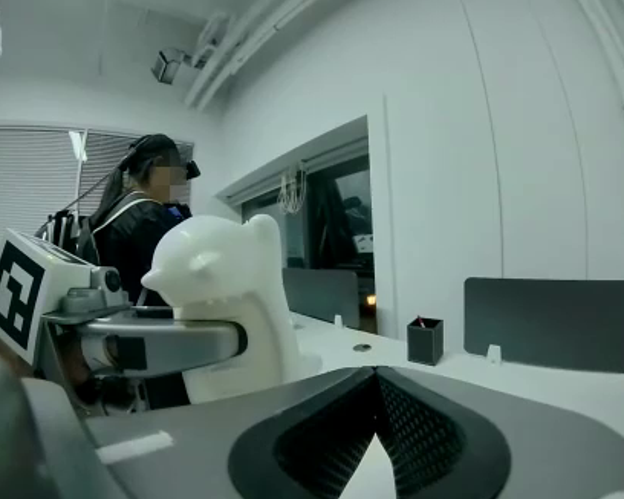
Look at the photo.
Operator: Give me the depth of the point at (306, 112).
Robot: I'd estimate 1.38 m.
Operator: How much farther from the camera is the point at (474, 363) than the point at (386, 381)?
Robot: 0.40 m behind.
Operator: What's the z-distance of the point at (211, 161) from the camera?
Robot: Roughly 2.55 m.
Operator: How far do you reckon the point at (474, 363) is from the point at (386, 381)?
Robot: Somewhere around 0.63 m.
